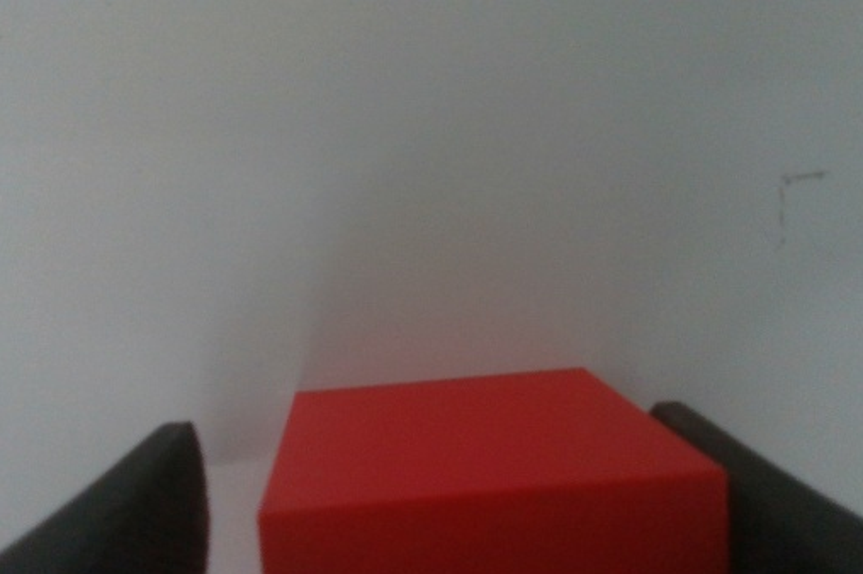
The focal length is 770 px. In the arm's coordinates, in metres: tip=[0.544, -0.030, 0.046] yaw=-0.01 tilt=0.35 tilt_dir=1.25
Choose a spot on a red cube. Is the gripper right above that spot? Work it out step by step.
Red cube: at (488, 471)
Spot straight below the gripper: (429, 477)
Error right in the image ≈ 0.004 m
Error up in the image ≈ 0.007 m
Image right, in the arm's axes = (cos(yaw), sin(yaw)) = (cos(-0.01), sin(-0.01)) = (1.000, -0.010)
Image up, in the arm's axes = (-sin(yaw), cos(yaw)) = (0.010, 1.000)
Move = error right * image right + error up * image up = 0.004 * (1.000, -0.010) + 0.007 * (0.010, 1.000) = (0.004, 0.007) m
New position = tip + move = (0.544, -0.030) + (0.004, 0.007) = (0.548, -0.023) m
Length of the move = sqrt(0.004^2 + 0.007^2) = 0.008 m
Lined up (within 0.02 m)? 0.008 < 0.02, so yes
